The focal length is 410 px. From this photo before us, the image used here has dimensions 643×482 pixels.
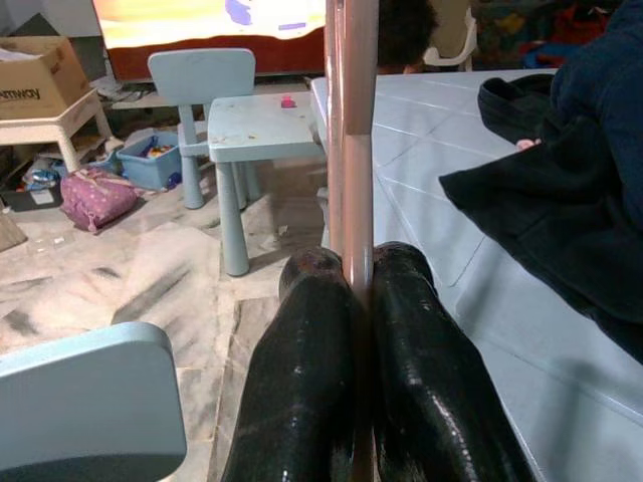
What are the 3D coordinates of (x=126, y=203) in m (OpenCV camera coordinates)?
(-0.777, -0.144, 1.578)

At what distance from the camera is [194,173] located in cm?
159.5

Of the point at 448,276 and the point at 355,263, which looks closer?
the point at 355,263

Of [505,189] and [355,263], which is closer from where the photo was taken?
[355,263]

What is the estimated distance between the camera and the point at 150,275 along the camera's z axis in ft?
4.34

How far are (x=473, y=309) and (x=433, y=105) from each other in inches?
13.43

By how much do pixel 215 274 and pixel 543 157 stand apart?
1187 millimetres

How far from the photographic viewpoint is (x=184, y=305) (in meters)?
1.22

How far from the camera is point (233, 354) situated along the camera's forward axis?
107.5cm

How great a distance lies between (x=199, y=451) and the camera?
88.1 centimetres

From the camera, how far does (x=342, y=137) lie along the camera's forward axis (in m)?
0.09

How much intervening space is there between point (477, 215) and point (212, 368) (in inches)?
36.87

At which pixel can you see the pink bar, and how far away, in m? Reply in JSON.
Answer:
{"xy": [352, 121], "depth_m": 0.091}

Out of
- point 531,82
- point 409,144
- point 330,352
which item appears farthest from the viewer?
point 531,82

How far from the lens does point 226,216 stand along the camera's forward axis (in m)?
1.18

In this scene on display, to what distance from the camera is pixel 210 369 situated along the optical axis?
1042 mm

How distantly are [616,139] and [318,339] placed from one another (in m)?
0.25

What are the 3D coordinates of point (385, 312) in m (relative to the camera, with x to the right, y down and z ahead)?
(0.011, 0.013, 0.071)
